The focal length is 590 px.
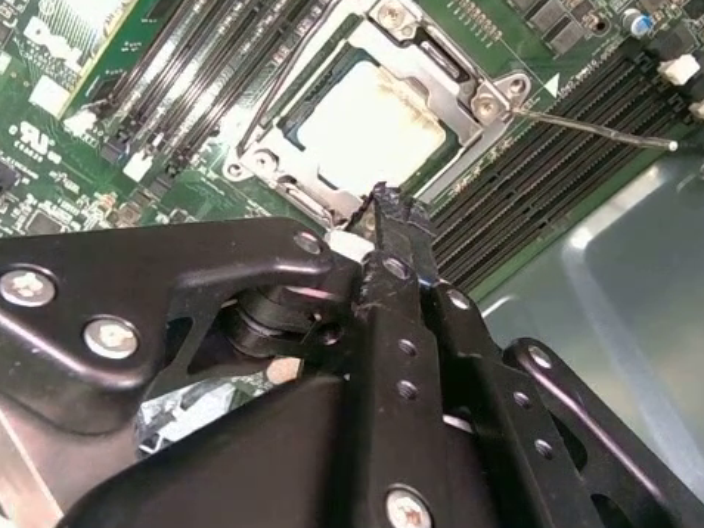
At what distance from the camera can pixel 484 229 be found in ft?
0.79

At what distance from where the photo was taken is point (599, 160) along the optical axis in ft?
0.73

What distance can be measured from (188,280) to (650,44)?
17.6 centimetres

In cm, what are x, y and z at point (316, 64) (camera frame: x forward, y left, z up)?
(20.2, 1.2, 6.9)

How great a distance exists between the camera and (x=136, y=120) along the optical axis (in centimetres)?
21.0

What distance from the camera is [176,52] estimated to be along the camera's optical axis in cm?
19.8

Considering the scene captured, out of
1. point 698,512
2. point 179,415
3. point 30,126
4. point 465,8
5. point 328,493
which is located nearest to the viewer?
point 328,493

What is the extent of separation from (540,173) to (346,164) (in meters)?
0.07

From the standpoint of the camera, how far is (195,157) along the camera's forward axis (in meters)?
0.22

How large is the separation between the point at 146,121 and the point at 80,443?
167mm

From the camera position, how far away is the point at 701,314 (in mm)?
179

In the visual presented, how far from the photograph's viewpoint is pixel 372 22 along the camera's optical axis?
19.2 cm

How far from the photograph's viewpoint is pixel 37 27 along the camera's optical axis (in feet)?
0.65

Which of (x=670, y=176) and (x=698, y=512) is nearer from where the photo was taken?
(x=698, y=512)

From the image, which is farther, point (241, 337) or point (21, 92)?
point (21, 92)

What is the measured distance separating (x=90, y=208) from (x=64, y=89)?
49 millimetres

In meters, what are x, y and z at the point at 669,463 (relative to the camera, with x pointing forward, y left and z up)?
(0.158, -0.086, -0.054)

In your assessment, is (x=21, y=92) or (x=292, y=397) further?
(x=21, y=92)

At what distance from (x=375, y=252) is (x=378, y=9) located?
102mm

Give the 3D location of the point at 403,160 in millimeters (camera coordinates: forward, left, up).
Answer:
(216, -19, 38)

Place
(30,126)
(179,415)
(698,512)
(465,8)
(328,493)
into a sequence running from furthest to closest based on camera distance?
1. (179,415)
2. (30,126)
3. (465,8)
4. (698,512)
5. (328,493)

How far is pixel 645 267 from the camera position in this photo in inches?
8.13

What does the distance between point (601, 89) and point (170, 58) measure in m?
0.15
